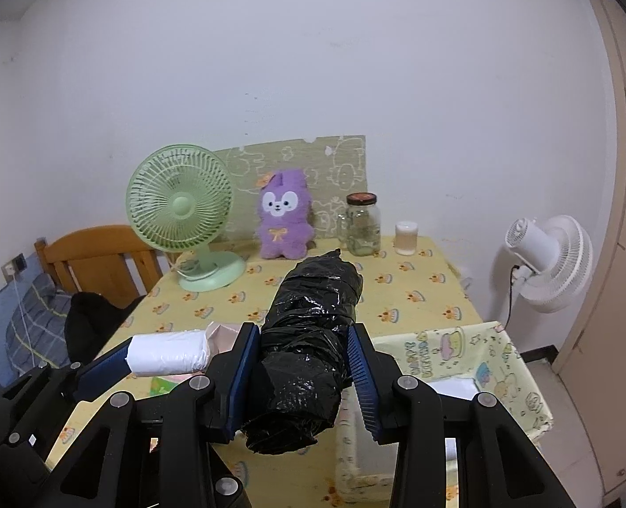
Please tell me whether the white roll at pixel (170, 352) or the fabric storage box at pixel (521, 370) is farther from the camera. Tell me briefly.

That would be the fabric storage box.

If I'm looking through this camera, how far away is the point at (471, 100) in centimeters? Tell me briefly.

55.1 cm or so.

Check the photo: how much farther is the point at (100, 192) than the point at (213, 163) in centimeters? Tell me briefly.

25.7 cm.

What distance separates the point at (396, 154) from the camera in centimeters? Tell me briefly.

Its depth is about 64.5 cm.

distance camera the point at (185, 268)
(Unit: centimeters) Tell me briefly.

60.7 cm or so.

